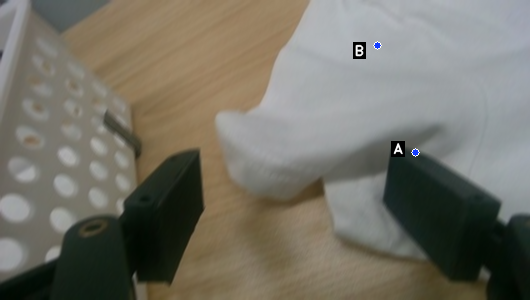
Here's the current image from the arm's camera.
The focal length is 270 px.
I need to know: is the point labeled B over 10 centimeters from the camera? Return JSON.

{"result": true}

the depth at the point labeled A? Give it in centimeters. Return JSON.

{"result_cm": 8.3}

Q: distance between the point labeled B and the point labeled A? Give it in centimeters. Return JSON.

{"result_cm": 7.5}

